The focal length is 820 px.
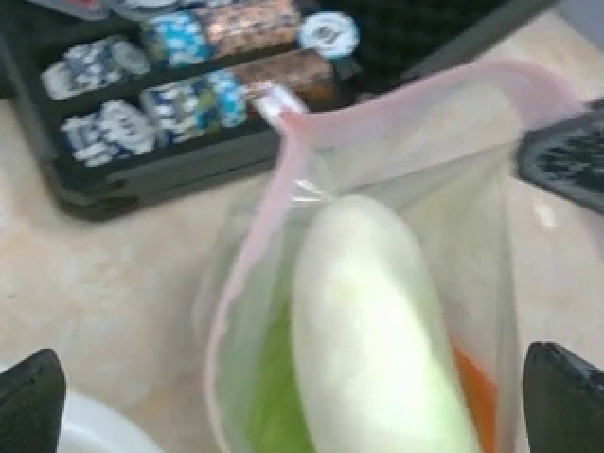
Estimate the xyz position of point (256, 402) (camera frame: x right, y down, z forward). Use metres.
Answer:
(-0.016, 0.063, 0.291)

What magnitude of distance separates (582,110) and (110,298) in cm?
35.1

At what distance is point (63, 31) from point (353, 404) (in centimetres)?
37.3

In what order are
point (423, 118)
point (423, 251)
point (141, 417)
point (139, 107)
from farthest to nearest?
1. point (139, 107)
2. point (141, 417)
3. point (423, 251)
4. point (423, 118)

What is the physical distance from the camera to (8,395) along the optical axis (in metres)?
0.116

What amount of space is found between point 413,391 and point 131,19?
377 millimetres

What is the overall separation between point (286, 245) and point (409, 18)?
1.164ft

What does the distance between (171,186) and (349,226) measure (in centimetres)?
28.1

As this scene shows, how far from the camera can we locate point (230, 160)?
1.744ft

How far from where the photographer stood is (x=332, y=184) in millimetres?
264

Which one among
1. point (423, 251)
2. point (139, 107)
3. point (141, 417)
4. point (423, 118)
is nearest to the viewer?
point (423, 118)

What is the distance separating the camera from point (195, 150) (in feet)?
1.659

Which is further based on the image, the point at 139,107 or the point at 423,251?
the point at 139,107

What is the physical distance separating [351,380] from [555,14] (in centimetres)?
57.9

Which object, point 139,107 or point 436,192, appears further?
point 139,107

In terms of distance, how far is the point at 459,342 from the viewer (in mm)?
266

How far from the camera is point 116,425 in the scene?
12.39 inches

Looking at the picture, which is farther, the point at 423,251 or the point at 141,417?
the point at 141,417

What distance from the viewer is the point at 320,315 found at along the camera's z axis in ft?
0.845

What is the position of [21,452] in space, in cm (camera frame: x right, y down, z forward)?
(-4.2, 3.4, 12.1)

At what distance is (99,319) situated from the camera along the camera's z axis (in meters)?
0.492

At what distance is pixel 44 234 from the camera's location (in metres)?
0.512

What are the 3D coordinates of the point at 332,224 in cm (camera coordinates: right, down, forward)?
(1.0, 0.0, 26.2)
